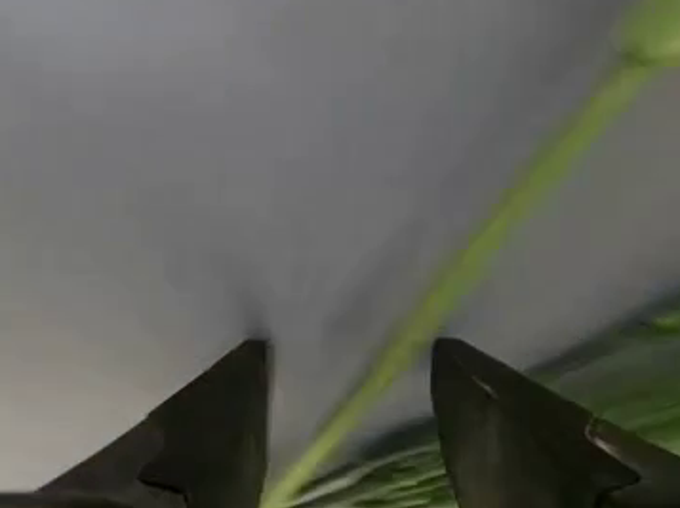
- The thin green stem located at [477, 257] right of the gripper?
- yes
